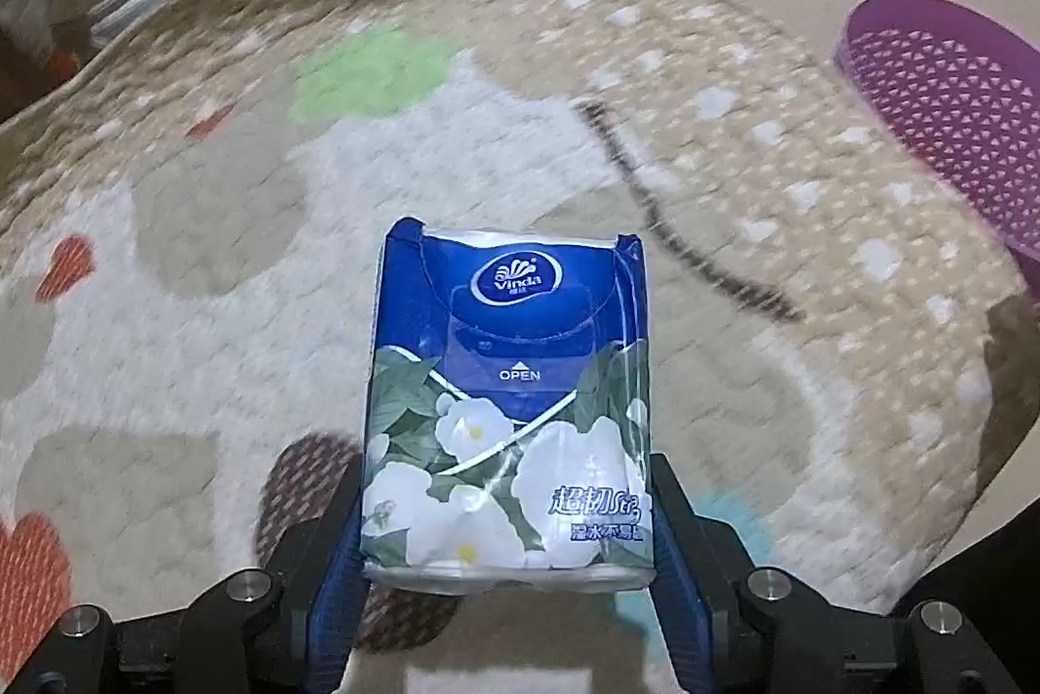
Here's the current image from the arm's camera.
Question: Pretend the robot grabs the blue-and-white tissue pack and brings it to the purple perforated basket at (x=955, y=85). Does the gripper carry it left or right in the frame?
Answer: right

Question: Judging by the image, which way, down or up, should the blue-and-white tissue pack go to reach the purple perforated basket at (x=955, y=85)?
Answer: up

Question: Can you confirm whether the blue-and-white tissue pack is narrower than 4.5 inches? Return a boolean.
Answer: true

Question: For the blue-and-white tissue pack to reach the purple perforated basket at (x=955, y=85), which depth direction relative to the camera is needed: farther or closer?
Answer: farther

